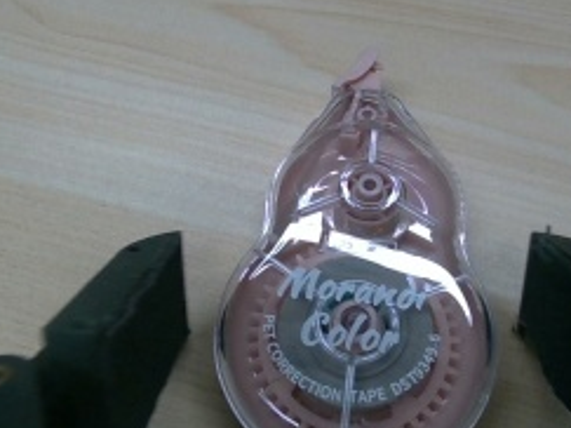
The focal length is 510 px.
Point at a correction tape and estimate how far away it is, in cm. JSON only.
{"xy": [353, 342], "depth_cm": 9.2}
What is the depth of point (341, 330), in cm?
9.2
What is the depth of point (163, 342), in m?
0.082
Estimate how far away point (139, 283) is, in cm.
7.6
